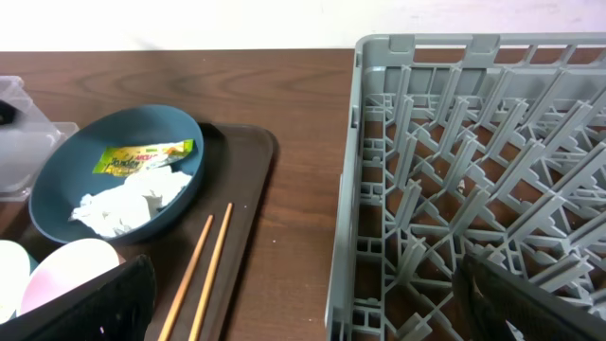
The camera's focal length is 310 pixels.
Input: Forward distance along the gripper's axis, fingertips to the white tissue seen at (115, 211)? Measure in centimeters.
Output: 22.1 centimeters
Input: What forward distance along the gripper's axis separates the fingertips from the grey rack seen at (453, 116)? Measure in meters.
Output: 0.251 meters
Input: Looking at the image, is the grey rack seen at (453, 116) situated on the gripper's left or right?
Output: Right
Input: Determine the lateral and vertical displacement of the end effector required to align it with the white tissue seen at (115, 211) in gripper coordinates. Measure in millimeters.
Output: Left by 211 millimeters, down by 116 millimeters
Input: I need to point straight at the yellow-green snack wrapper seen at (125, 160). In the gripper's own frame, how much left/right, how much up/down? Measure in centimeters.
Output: Left by 22.8 centimeters, down by 8.3 centimeters
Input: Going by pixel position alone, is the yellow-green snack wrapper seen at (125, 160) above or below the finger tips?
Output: Above
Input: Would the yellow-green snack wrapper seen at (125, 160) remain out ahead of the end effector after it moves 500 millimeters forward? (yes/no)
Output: No
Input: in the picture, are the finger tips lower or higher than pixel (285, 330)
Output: Higher
